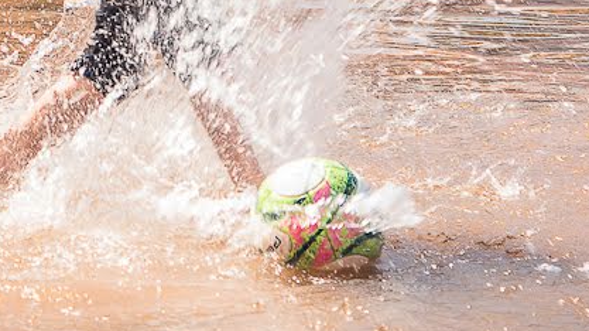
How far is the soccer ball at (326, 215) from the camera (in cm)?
781.6
